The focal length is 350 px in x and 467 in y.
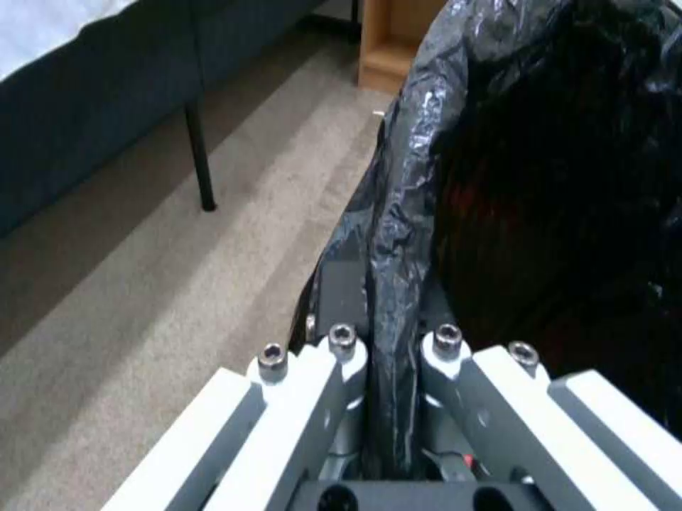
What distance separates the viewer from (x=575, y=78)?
0.529ft

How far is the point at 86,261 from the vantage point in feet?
1.98

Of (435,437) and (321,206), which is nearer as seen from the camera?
(435,437)

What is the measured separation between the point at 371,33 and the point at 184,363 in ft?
3.02

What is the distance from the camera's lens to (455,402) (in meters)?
0.09

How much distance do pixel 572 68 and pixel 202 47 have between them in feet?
1.82

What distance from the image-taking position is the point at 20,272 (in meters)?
0.58

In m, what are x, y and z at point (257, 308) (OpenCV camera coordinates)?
(-0.135, 0.067, 0.576)

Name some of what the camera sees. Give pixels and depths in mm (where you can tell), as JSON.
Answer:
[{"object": "carpet floor", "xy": [177, 285], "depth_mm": 590}, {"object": "black bag", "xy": [406, 213], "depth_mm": 111}, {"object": "thin dark bed leg", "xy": [199, 157], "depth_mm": 662}, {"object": "trash bin", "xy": [555, 177]}]

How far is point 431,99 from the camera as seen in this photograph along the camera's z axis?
0.397 feet

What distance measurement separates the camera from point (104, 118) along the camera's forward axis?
425 mm

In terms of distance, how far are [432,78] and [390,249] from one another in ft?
0.17

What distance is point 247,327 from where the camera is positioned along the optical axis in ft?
1.81

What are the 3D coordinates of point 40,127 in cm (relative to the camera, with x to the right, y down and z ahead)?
(-30.9, -9.8, 35.8)

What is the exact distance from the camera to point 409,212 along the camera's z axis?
0.365ft

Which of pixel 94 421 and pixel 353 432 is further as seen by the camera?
pixel 94 421

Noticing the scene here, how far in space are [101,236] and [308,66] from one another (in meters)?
0.79

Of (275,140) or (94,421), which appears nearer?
(94,421)
